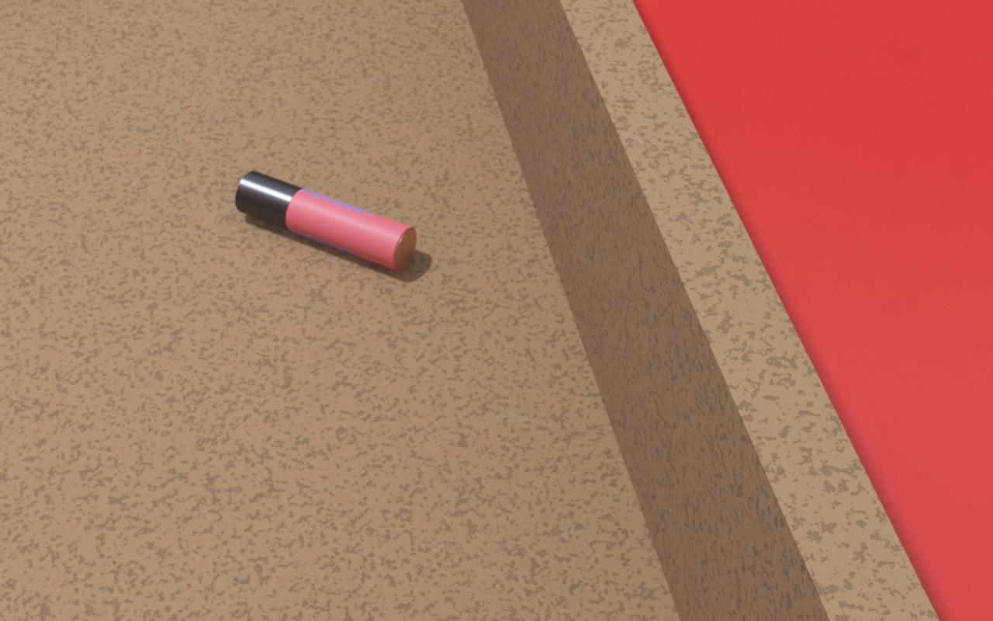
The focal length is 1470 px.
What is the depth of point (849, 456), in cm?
20.6
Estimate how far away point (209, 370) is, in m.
0.32
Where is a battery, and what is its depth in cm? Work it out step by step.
Location: (326, 220)
Endpoints: (238, 188), (413, 252)
Size in pixels = sqrt((413 - 238)^2 + (252 - 188)^2) = 186 px
Actual size: about 4.5 cm
Distance from the camera = focal length * actual size / size in pixels = 1470 * 4.5 / 186 = 35.6 cm
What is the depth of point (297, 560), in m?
0.28
